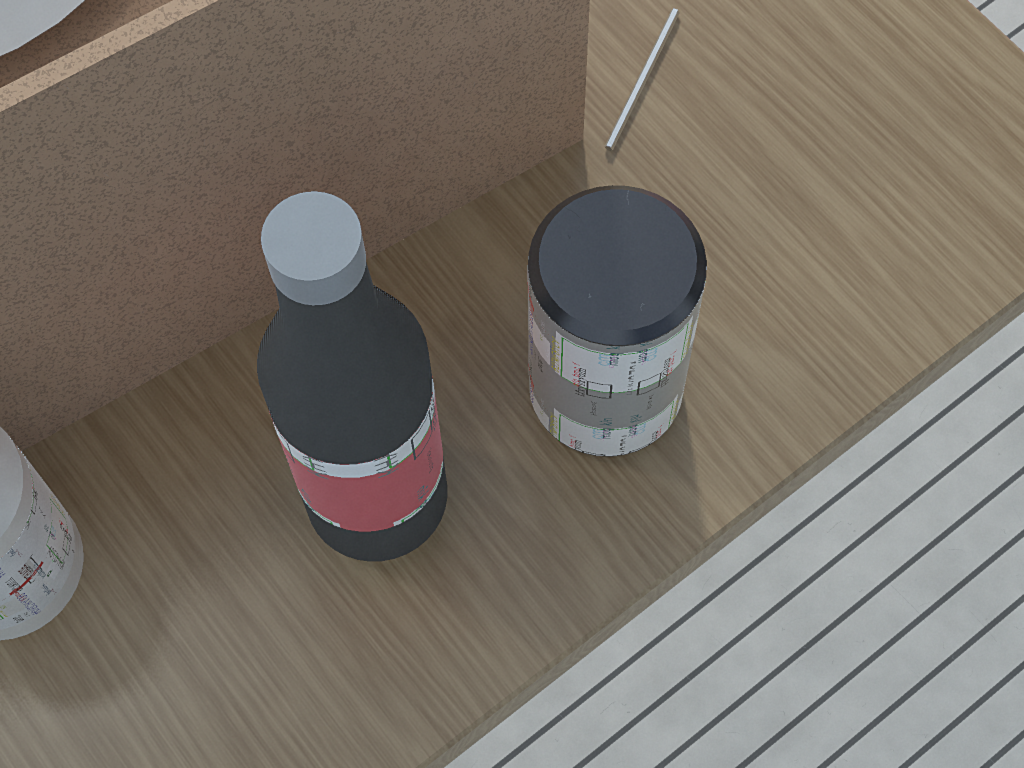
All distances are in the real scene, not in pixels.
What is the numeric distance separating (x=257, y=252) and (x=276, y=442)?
0.083 m

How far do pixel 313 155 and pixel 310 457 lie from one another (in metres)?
0.131

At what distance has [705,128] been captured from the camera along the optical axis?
803 millimetres

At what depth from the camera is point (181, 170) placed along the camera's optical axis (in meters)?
0.639

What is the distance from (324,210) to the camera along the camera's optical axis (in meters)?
0.527

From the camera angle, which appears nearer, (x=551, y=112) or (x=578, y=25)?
(x=578, y=25)

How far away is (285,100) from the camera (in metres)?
0.640

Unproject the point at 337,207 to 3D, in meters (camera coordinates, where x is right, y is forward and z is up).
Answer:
(-0.053, 0.527, 0.053)

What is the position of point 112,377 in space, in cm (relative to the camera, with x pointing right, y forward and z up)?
(-16.8, 73.7, 0.3)

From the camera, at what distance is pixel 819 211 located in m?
0.786

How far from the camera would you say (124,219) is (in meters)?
0.644

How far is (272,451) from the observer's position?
0.744 metres

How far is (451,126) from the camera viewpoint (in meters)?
0.724

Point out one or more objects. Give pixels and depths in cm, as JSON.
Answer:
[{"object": "bottle", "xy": [349, 386], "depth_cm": 57.8}]

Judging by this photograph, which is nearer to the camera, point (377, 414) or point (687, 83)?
point (377, 414)

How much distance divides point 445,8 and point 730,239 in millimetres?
194

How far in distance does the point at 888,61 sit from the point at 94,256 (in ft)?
1.258
